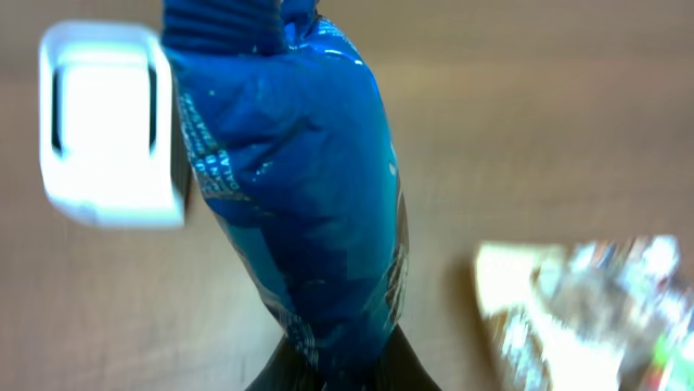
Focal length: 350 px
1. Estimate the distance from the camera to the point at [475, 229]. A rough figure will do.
318mm
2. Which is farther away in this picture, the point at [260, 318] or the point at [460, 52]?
The point at [460, 52]
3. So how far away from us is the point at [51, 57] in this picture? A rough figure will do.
242mm
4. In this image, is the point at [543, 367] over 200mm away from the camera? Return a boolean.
True
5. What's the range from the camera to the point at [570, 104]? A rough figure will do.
367mm
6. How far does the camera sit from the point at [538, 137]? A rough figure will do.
352mm
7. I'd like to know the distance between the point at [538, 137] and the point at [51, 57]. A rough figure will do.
416mm
